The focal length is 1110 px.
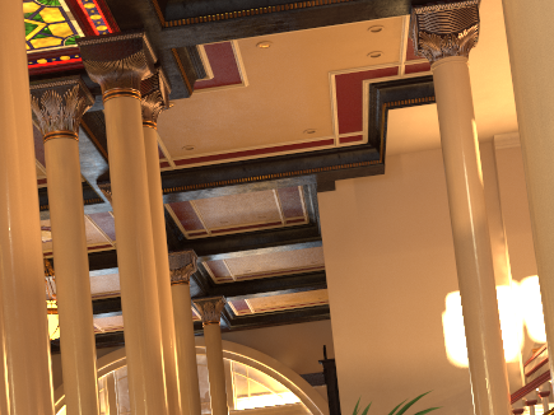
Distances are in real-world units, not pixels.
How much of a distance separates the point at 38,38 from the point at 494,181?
761 cm

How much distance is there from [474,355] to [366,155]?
5.88 meters

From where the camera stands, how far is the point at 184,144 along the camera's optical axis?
586 inches

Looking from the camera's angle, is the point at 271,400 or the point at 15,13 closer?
the point at 15,13

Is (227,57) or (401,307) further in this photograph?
(401,307)

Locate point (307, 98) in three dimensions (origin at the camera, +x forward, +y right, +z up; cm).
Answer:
(1386, 35, 129)

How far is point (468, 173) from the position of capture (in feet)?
35.1

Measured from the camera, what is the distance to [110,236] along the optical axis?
18.7 meters

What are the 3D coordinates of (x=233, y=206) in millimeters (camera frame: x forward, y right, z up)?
(17925, -693, -14)

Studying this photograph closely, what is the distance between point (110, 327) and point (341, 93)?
46.3 feet

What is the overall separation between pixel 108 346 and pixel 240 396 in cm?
349

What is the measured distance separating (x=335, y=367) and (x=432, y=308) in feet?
5.35

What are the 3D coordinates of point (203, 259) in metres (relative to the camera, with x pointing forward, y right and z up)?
(19.72, -1.30, -0.93)

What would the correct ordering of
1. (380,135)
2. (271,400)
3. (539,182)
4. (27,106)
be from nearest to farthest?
(539,182)
(27,106)
(380,135)
(271,400)

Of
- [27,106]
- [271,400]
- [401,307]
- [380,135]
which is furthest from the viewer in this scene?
[271,400]

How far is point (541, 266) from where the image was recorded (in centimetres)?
196

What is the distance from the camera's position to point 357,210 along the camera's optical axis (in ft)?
54.2

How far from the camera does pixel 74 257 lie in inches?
446

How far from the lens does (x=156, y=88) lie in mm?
11594

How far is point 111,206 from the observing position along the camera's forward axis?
16123 millimetres

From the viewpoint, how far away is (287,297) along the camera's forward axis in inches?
1001

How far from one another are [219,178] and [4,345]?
34.0 feet

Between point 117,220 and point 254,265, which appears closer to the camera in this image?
point 117,220
